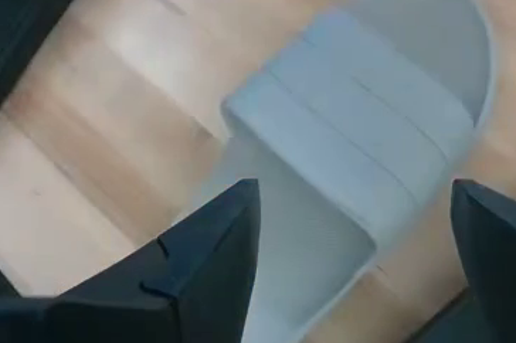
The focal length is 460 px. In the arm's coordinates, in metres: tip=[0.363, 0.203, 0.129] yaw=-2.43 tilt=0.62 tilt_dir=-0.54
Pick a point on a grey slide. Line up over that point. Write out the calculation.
Grey slide: at (355, 136)
Going straight down, the gripper lands at: (393, 211)
Offset right in the picture ≈ -0.016 m
Offset up in the picture ≈ 0.032 m
Picture right, in the arm's axes = (cos(yaw), sin(yaw)) = (cos(-2.43), sin(-2.43)) = (-0.757, -0.653)
Picture up, in the arm's axes = (-sin(yaw), cos(yaw)) = (0.653, -0.757)
Move = offset right × picture right + offset up × picture up = -0.016 × (-0.757, -0.653) + 0.032 × (0.653, -0.757) = (0.033, -0.014) m
Target = tip + move = (0.363, 0.203) + (0.033, -0.014) = (0.396, 0.189) m
Length of the move = √(0.033² + (-0.014)²) = 0.036 m
Already lined up (within 0.02 m)? 0.036 ≥ 0.02, so no
